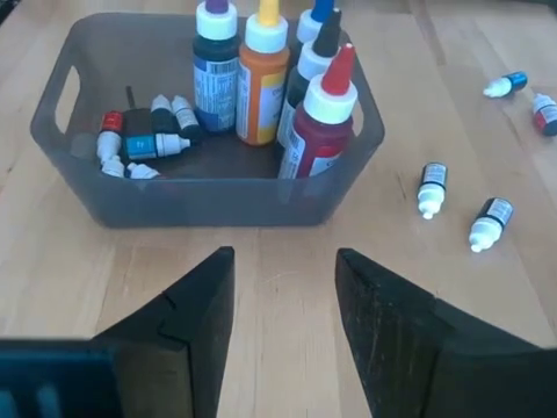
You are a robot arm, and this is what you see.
Q: Horizontal alignment with the tray near 205,192 requires moving which way, left or right?
A. right
B. left
A: B
Q: How much more forward travel do the fingers need to be level with the tray near 205,192?
A. 17.3 cm
B. 10.8 cm
C. 27.5 cm
D. 6.8 cm
A: B
